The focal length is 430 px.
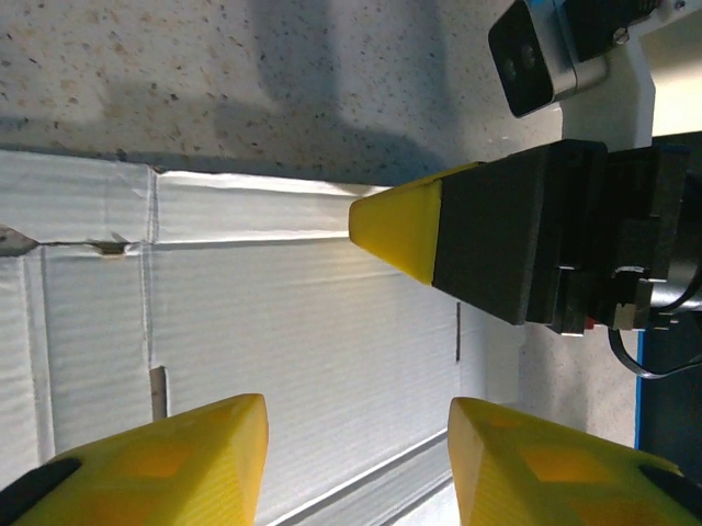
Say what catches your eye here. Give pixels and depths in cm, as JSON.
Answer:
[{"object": "ribbed panel", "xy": [296, 329], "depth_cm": 19.9}]

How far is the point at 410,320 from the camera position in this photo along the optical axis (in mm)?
256

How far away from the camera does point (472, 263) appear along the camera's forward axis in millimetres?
138

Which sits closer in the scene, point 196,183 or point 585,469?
point 585,469

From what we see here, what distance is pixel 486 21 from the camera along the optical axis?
30.1 centimetres

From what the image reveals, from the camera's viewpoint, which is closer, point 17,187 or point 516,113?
point 17,187

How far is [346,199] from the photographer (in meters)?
0.22

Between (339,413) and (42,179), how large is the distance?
0.535 ft

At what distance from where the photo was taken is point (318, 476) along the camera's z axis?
211 millimetres

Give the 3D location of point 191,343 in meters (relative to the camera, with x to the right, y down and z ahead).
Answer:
(-0.062, 0.031, 0.165)

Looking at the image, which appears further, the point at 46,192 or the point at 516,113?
the point at 516,113

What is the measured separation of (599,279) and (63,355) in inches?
7.12

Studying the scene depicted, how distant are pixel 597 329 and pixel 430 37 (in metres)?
0.39

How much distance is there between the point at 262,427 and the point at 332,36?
0.19 metres

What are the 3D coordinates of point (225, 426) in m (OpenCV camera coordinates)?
(-0.022, 0.029, 0.074)

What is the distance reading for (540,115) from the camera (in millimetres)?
364

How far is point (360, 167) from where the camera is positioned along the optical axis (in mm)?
222

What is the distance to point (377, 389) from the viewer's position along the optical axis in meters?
0.24
